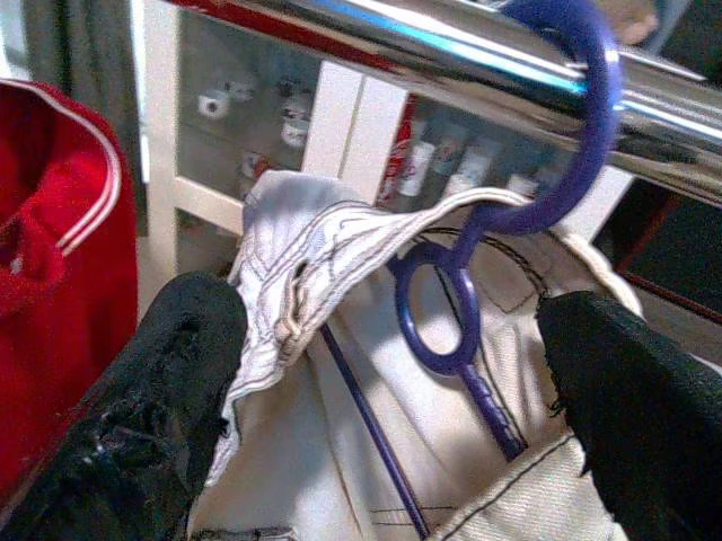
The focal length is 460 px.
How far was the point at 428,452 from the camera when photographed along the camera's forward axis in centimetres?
14.2

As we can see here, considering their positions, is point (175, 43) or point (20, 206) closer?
point (20, 206)

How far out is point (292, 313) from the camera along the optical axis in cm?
13.0

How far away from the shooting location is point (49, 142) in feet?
0.841

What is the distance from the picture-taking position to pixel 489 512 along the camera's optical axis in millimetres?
100

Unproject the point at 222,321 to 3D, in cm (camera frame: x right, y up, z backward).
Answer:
(-2.6, -1.1, -8.8)

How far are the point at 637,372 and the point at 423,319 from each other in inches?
2.58

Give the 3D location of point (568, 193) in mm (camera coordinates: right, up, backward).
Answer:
(41, 14, -89)

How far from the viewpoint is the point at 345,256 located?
0.393ft

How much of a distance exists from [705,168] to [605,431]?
0.165 feet

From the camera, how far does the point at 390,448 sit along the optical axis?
0.486 ft

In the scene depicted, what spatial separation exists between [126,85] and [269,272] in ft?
3.701

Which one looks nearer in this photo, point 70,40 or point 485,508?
point 485,508

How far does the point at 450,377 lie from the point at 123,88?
1188mm

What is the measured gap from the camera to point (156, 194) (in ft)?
2.656

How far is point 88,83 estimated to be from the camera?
1.059 meters

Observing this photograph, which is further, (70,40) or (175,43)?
(70,40)
